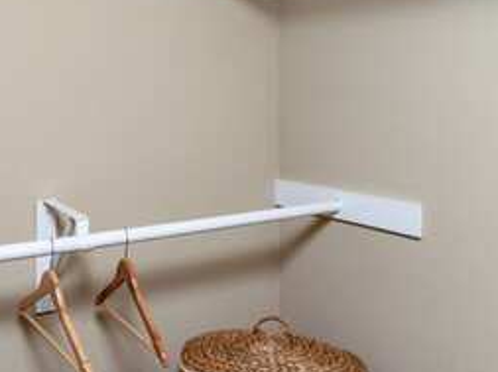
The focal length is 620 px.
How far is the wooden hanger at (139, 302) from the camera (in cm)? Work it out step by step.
Endpoints: (122, 229), (165, 366)
Actual size ~ 28.6 cm
Apparent size = sqrt((165 - 122)**2 + (366 - 229)**2) = 144 px
Depth = focal length * actual size / apparent size = 620 * 28.6 / 144 = 123.1 cm
